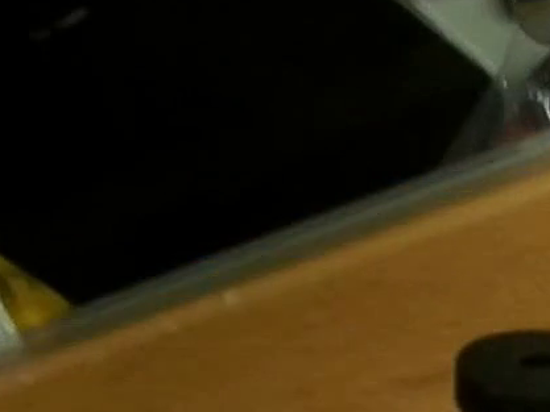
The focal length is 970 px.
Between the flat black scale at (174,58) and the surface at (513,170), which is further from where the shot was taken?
flat black scale at (174,58)
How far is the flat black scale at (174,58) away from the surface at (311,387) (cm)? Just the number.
14.8
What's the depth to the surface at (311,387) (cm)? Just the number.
20.0
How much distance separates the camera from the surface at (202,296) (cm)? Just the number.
20.5
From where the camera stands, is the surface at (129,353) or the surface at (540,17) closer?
surface at (129,353)
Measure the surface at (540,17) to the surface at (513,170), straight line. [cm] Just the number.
9.5
